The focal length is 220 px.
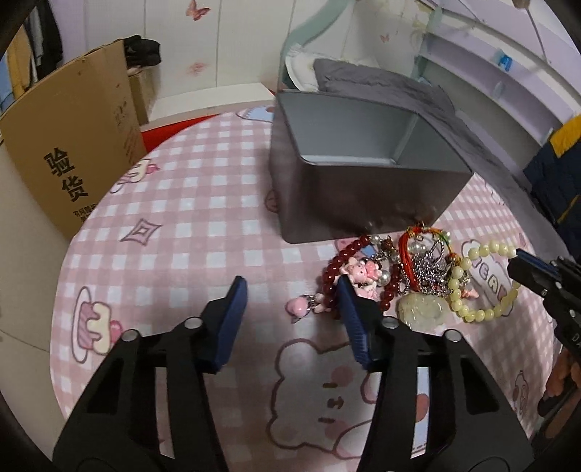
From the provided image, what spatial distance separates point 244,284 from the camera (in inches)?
4.38

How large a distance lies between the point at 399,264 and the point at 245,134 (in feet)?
0.62

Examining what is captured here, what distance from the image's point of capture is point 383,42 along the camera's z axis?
1.09 metres

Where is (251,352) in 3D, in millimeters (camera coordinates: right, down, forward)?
(-22, 69, 105)

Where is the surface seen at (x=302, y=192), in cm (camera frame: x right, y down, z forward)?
(0.5, -1.6, 11.2)

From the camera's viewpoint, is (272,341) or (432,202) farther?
(432,202)

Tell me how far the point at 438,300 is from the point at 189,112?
1083 mm

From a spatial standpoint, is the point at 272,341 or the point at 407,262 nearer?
the point at 272,341

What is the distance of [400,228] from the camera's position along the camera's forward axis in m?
0.17

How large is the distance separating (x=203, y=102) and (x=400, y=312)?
1.15 m

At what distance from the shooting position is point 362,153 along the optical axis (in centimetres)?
21.6

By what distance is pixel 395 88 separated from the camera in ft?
3.33

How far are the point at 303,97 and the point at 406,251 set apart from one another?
0.14 metres

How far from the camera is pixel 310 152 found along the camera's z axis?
20.5cm

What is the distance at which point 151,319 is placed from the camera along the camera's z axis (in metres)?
0.10

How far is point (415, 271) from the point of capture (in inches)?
5.57

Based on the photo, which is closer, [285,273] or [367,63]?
[285,273]

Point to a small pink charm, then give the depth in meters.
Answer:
(299, 306), 0.123 meters
